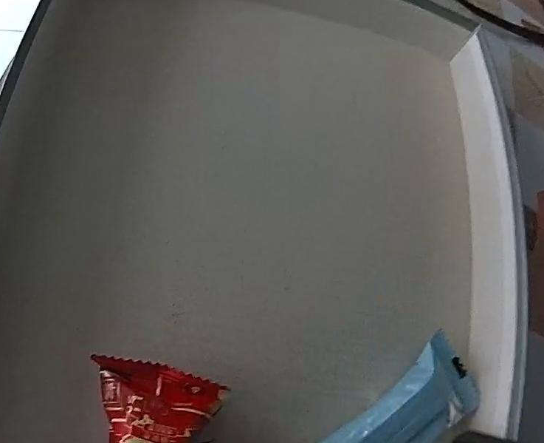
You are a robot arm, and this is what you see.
Give me the direct distance from the surface at (54, 373) to the surface at (302, 10). Roughly is fine.
217 mm
How far away from the viewer does the surface at (176, 12) sit? Roughly is fine.
Somewhere near 218 mm.
Need depth of the surface at (54, 373) from the camera. Roughly is fine.
Its depth is about 148 mm.
Would you say the surface at (460, 359) is behind the surface at (184, 3), depth-wise, from the camera's view? Return a boolean.
False
How far off is the surface at (282, 422) from whoever took this picture? Roughly is fine.
About 161 mm from the camera.
How far away from the viewer does the surface at (333, 214) sit? Roughly is fine.
About 195 mm from the camera.
What is the distance between the camera and the surface at (302, 10)? Roughly is fine.
Maybe 233 mm.
